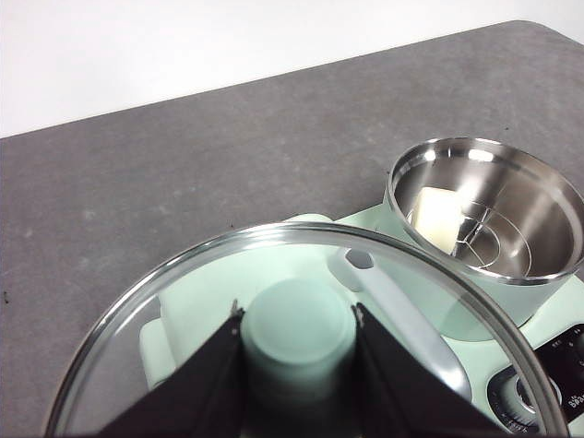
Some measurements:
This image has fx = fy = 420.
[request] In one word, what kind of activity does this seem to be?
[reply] cooking
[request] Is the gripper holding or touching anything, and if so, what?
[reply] It is gripping the round pale green knob of a clear lid.
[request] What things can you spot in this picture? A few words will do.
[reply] glass lid, metal pot, pale green appliance, dial, white item, grey tabletop
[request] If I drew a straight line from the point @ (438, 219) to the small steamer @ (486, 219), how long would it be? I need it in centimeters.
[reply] 8.4
